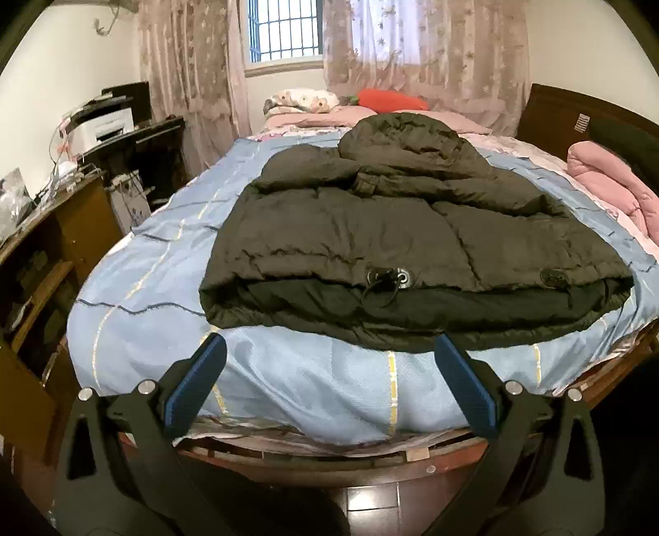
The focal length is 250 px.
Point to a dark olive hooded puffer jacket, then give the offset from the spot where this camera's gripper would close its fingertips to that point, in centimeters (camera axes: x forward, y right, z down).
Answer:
[396,231], offset (14.2, 7.3, -6.8)

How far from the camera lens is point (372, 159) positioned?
0.416 m

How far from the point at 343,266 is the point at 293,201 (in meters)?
0.160

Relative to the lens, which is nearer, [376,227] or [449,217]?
[376,227]

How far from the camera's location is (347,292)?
20.9cm

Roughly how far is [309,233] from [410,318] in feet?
0.399

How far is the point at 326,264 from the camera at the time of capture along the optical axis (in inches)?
8.57

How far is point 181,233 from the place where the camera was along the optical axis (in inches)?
14.08

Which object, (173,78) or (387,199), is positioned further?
(173,78)

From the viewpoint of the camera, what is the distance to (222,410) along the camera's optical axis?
174 millimetres

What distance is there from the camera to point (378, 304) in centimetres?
20.4

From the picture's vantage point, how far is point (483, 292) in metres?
0.209

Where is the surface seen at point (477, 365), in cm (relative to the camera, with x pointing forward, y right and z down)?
(7.8, 5.6, 3.9)

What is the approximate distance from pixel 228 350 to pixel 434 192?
1.205ft

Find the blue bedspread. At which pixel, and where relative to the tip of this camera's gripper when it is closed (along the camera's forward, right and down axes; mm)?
[136,289], offset (120, -242, 0)

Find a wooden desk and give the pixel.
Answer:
(50, 248)

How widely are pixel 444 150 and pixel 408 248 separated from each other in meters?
0.318

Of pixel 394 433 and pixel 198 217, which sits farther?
pixel 198 217

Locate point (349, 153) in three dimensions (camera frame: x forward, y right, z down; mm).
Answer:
(439, 36, -200)

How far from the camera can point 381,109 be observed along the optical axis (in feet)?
4.528
